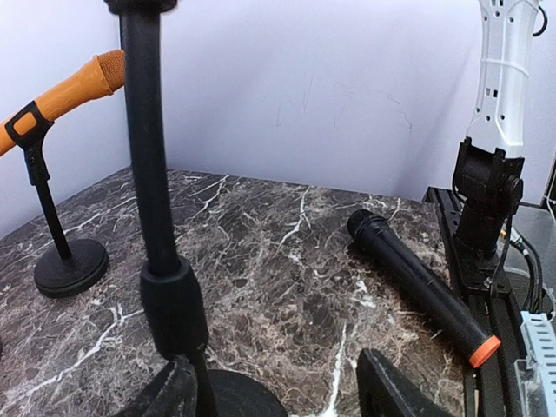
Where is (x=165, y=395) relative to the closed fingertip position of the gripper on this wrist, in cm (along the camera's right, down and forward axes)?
(-2.9, -0.7, -3.1)

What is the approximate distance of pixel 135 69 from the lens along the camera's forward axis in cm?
7.0

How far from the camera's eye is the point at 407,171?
1.821 ft

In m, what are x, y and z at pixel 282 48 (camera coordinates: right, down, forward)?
(0.024, -0.321, 0.534)

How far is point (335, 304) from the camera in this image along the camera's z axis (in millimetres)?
291

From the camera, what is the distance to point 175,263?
0.097 metres

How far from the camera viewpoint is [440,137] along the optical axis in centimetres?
50.2

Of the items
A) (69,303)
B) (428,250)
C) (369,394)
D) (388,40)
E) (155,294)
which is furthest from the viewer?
(388,40)

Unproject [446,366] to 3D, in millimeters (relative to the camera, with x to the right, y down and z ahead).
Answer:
(156, 139, 208)

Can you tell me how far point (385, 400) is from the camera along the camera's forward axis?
61 mm

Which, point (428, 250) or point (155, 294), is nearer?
point (155, 294)

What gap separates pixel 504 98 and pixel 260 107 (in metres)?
0.473

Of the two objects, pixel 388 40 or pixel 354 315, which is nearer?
pixel 354 315

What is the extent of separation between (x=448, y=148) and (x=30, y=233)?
80.3 centimetres

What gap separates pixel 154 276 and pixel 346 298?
0.245 metres

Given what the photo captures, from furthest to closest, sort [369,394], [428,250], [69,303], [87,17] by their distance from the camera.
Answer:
[87,17], [428,250], [69,303], [369,394]

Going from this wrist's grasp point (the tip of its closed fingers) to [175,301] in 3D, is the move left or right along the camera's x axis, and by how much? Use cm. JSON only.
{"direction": "left", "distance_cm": 3.5}

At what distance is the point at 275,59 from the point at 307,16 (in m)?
0.111

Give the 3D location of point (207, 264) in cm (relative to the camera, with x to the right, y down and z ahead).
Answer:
(-7.7, 6.7, 35.4)

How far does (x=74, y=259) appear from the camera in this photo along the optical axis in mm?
326

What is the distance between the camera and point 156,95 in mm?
77

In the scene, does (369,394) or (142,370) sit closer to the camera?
(369,394)

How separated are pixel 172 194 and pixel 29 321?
34.6 cm

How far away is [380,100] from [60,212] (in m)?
0.657

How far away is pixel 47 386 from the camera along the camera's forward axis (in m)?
0.184

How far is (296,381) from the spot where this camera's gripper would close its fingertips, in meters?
0.150

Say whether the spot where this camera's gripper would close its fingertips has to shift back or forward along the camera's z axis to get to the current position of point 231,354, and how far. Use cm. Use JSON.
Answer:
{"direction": "forward", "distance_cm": 14.8}
